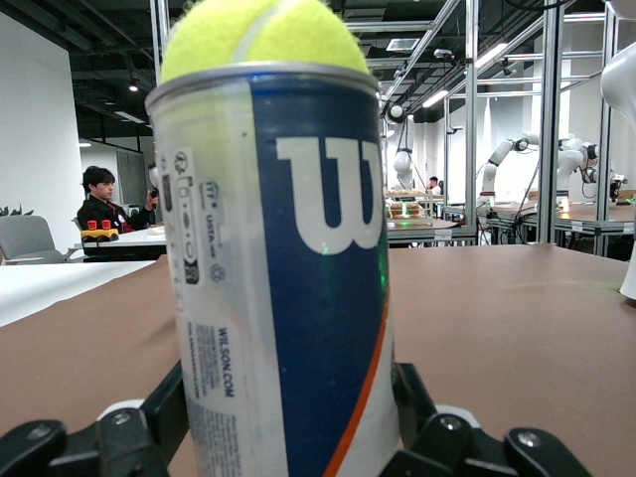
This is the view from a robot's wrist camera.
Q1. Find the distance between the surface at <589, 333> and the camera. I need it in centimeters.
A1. 46.7 cm

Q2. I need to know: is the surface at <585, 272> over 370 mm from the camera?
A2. Yes

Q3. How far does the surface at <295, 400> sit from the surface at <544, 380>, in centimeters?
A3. 35.2 cm

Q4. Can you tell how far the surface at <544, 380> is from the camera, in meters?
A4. 0.362 m

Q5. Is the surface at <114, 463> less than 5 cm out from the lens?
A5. No

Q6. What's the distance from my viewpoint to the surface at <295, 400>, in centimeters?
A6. 10.1 cm

